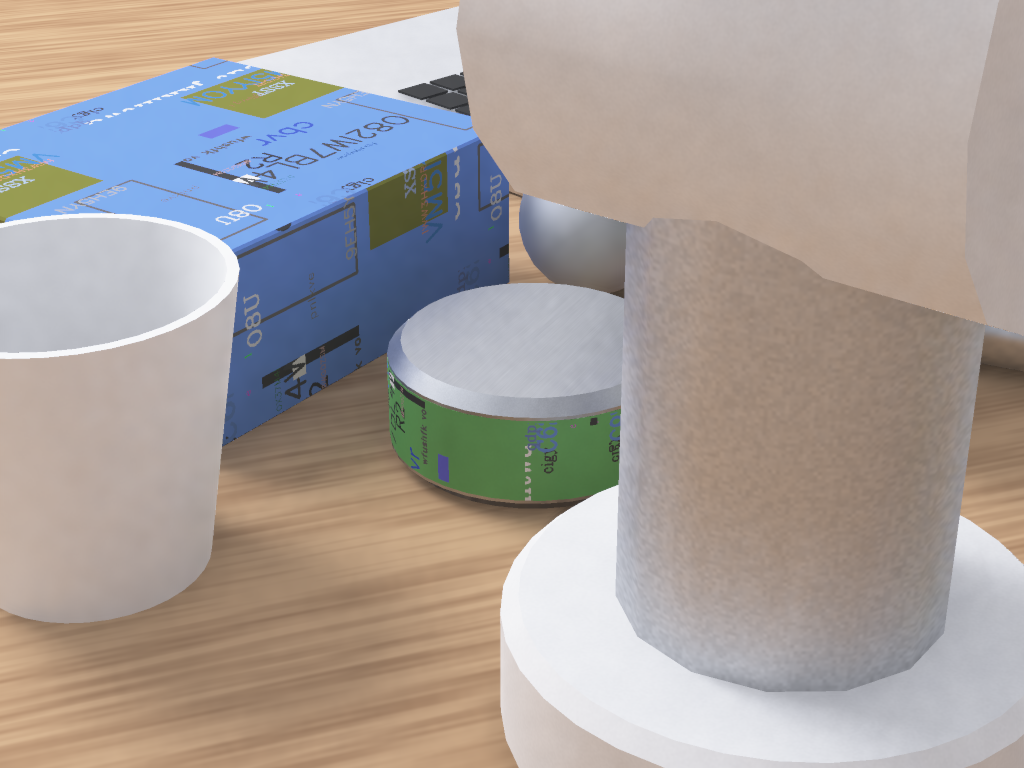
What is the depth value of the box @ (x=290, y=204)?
53.1 cm
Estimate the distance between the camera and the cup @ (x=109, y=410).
40.4 cm
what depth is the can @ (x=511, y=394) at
47.3 cm
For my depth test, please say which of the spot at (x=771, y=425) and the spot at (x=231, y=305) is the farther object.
the spot at (x=231, y=305)
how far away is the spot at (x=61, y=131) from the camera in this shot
59.1 cm
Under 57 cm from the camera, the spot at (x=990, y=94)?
yes
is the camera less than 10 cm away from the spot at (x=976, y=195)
no
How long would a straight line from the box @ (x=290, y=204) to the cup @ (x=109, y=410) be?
14.3 cm
